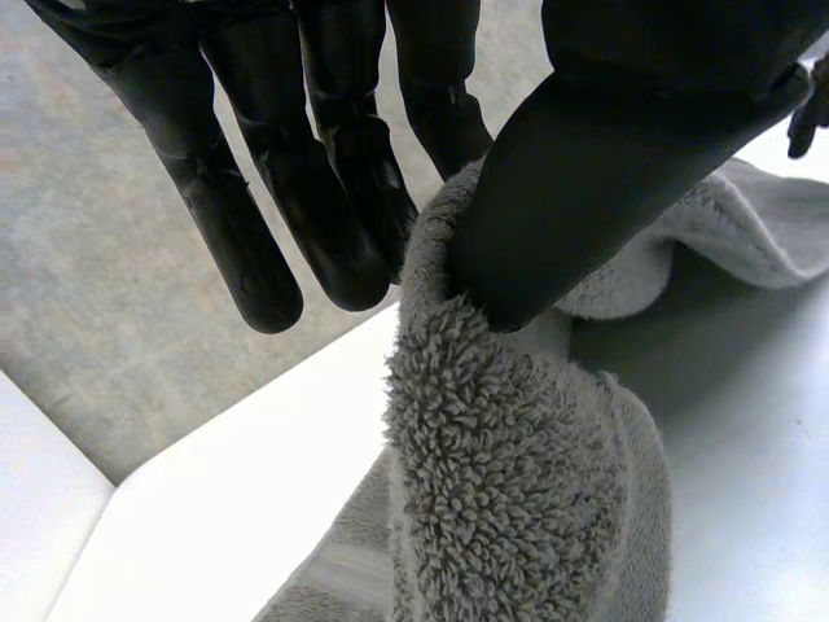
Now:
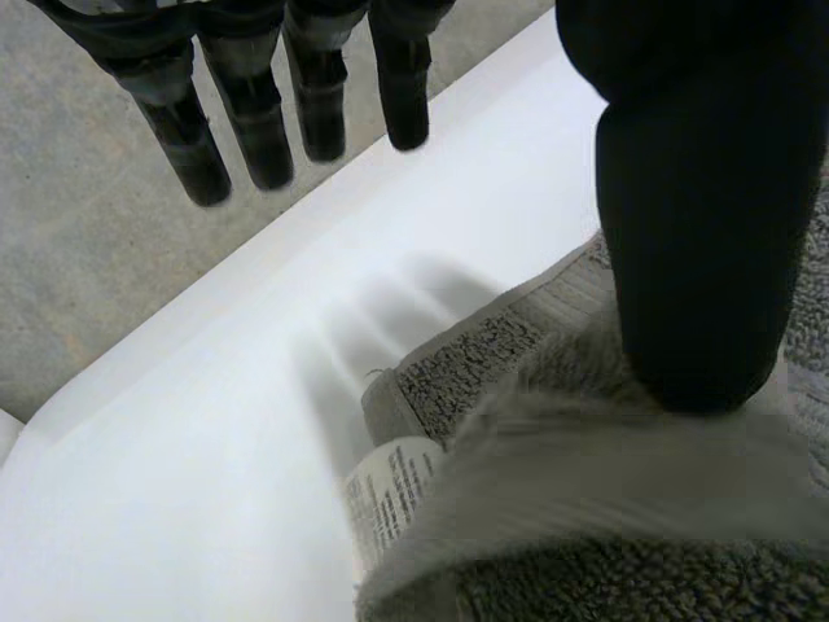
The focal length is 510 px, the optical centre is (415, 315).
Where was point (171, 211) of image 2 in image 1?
[238, 348]
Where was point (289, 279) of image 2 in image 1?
[303, 420]
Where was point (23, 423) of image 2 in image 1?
[116, 486]
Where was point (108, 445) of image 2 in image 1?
[174, 519]
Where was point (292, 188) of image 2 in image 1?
[323, 337]
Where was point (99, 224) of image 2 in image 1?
[189, 354]
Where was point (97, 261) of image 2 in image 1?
[183, 378]
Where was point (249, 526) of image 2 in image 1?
[245, 584]
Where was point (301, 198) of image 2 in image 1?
[329, 345]
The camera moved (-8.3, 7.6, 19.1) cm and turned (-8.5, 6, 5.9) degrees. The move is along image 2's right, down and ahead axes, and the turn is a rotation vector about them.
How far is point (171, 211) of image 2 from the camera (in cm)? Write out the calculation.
In image 1: (238, 348)
Lens distortion: small
Without the rotation = (238, 348) rotated by (8.5, -6, -5.9) degrees = (177, 294)
Disparity in y = 294 - 211 = 83 px
Pixels from centre = 294 - 315 = -21 px
Depth = (focal length * move down - pixels from centre * move ahead) / disparity = (510 * 7.6 - (-21) * 19.1) / 83 = (3876 - (-401.1)) / 83 = 4277.1 / 83 = 51.5 cm
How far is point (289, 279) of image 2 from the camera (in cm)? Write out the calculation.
In image 1: (303, 420)
Lens distortion: small
Without the rotation = (303, 420) rotated by (8.5, -6, -5.9) degrees = (256, 359)
Disparity in y = 359 - 279 = 80 px
Pixels from centre = 359 - 315 = 44 px
Depth = (focal length * move down - pixels from centre * move ahead) / disparity = (510 * 7.6 - 44 * 19.1) / 80 = (3876 - 840.4) / 80 = 3035.6 / 80 = 37.9 cm
